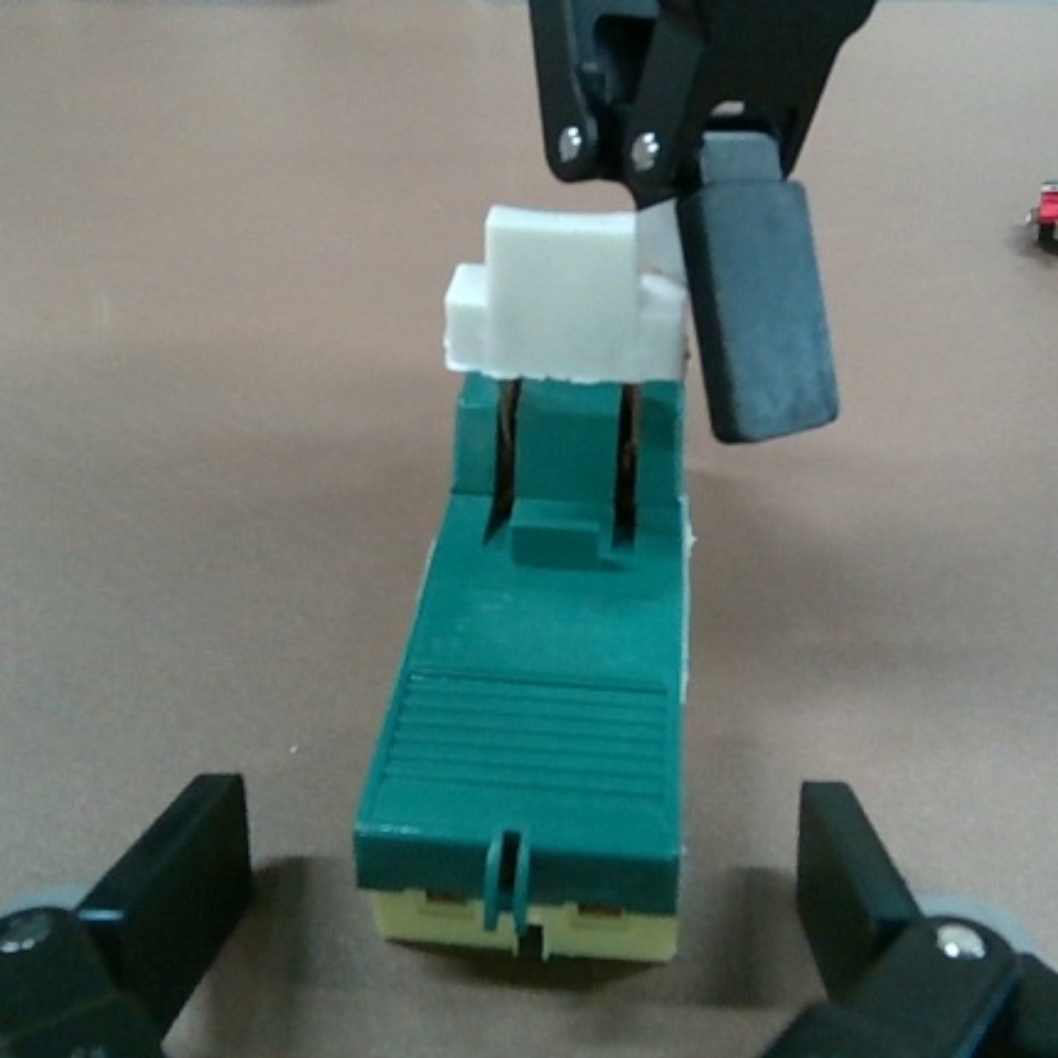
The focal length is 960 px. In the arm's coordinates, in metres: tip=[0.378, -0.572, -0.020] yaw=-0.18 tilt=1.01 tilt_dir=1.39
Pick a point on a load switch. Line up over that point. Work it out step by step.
Load switch: at (537, 690)
Spot straight below the gripper: (521, 838)
Offset right in the picture ~ 0.005 m
Offset up in the picture ~ 0.000 m
Picture right, in the arm's axes = (cos(yaw), sin(yaw)) = (cos(-0.18), sin(-0.18)) = (0.984, -0.179)
Picture up, in the arm's axes = (-sin(yaw), cos(yaw)) = (0.179, 0.984)
Move = offset right * picture right + offset up * picture up = 0.005 * (0.984, -0.179) + 0.000 * (0.179, 0.984) = (0.005, -0.001) m
New position = tip + move = (0.378, -0.572) + (0.005, -0.001) = (0.383, -0.573) m
Length of the move = sqrt(0.005**2 + (-0.001)**2) = 0.005 m
Lined up already (within 0.02 m)? 0.005 < 0.02, so yes
